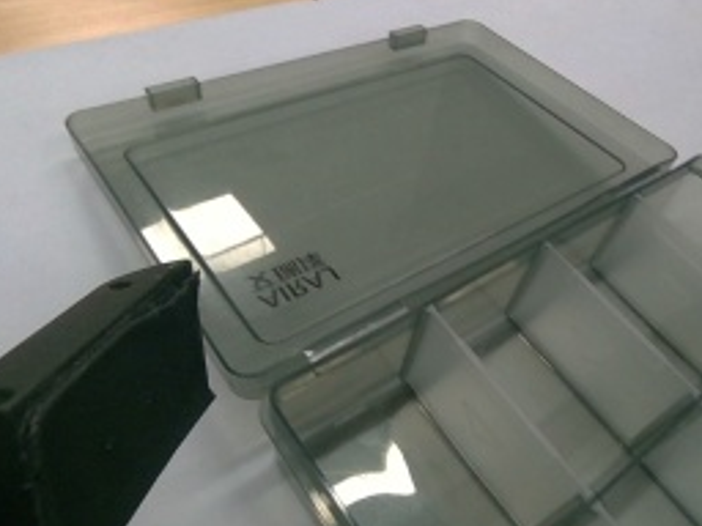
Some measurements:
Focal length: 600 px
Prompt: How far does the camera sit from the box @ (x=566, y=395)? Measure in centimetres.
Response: The depth is 19.5 cm.

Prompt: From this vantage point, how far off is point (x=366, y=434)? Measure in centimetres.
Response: Estimated at 18.2 cm.

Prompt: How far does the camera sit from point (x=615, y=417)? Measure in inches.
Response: Roughly 7.2 in.

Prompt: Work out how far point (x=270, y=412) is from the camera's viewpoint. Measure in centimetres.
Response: 14.1 cm from the camera.

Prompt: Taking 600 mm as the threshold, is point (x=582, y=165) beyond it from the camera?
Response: no

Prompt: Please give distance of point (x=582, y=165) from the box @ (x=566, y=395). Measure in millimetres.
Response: I get 126 mm.

